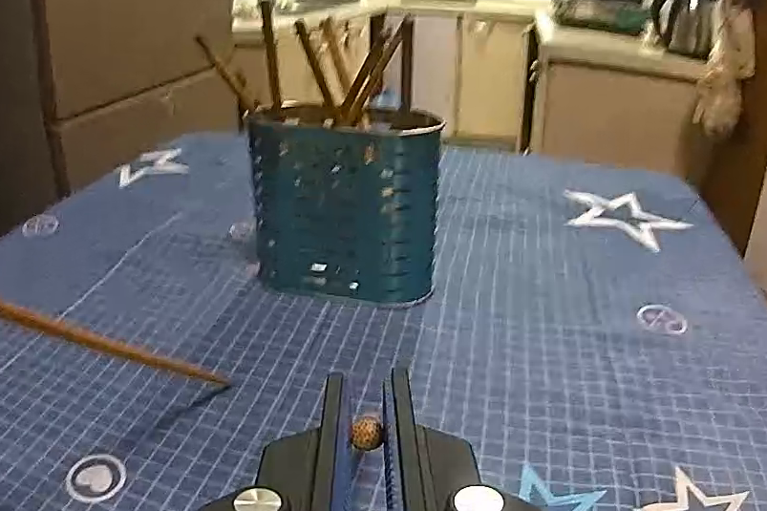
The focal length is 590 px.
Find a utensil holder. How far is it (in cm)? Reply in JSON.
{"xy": [346, 205], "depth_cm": 43.8}
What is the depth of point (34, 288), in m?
0.48
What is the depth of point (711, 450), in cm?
30.1
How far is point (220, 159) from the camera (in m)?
0.81
